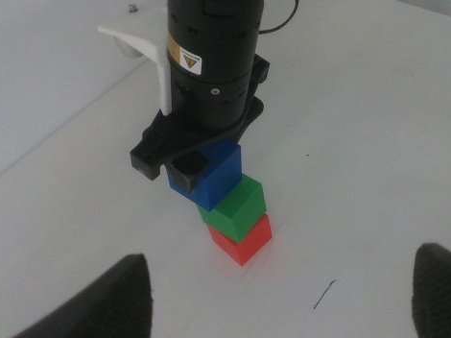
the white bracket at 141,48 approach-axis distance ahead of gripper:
8.4 inches
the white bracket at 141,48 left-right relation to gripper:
left
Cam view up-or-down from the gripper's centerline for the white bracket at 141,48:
up
